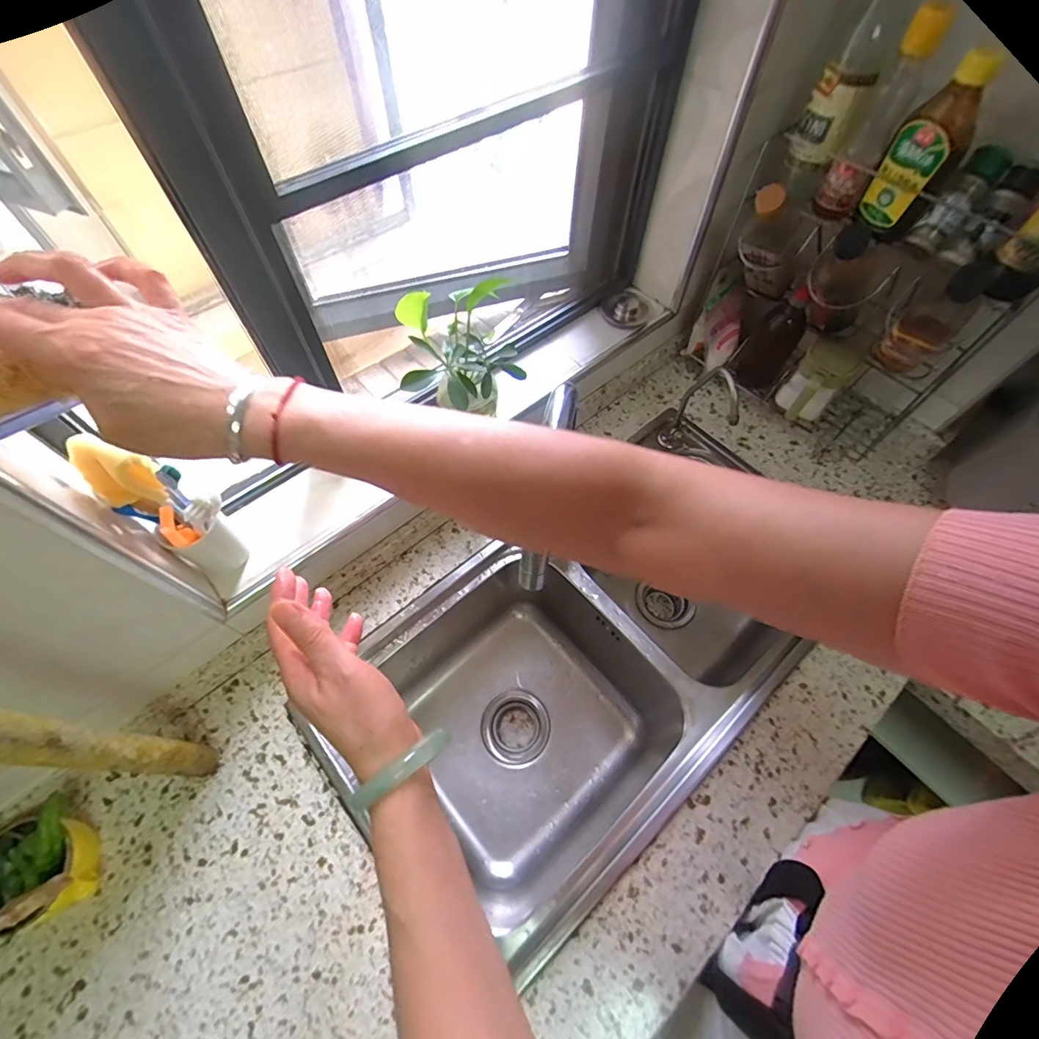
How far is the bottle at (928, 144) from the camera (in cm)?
51.5
